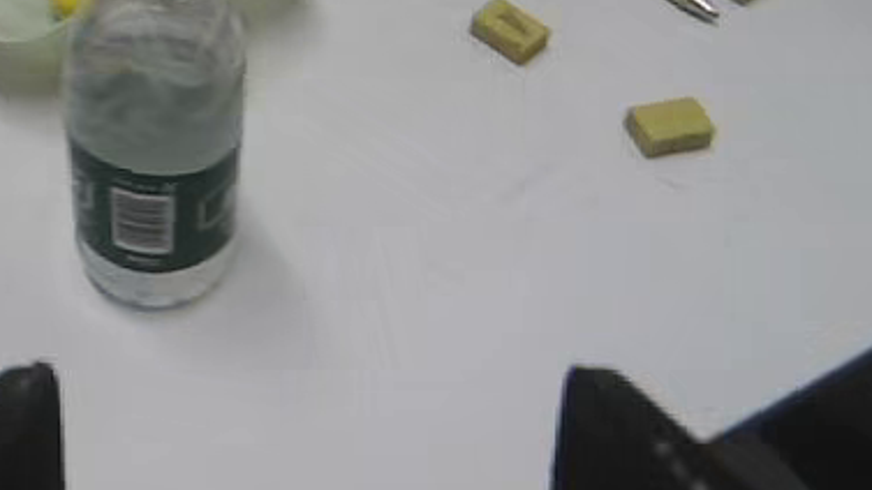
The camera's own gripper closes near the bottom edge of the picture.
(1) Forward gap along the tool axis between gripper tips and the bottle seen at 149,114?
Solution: about 226 mm
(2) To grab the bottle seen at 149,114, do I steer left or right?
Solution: left
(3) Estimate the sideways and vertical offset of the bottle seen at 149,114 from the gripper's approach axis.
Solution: left by 44 mm; down by 40 mm
